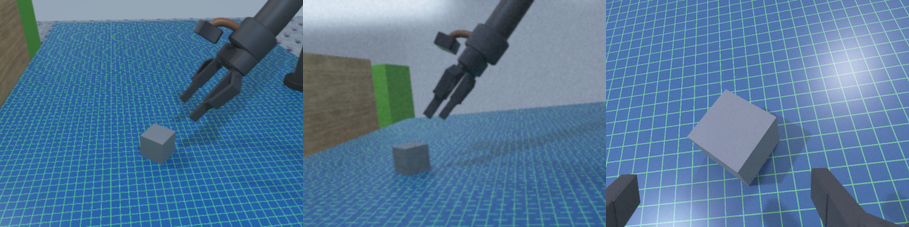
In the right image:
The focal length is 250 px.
Input: I need to know which of the cube at x=737, y=135 and the spot at x=634, y=53 is farther from the camera.
Output: spot at x=634, y=53
Input: Could you work out the distance between the spot at x=750, y=155 and the cube at x=737, y=135? I need it in m. Digits only.
Output: 0.017
Input: I want to know how far the spot at x=640, y=13 is from the camera. I need it in m. Digits only.
Output: 0.325
Input: Verify: the spot at x=773, y=62 has smaller depth from the camera than the spot at x=750, y=155. Reply YES or NO.
Output: NO
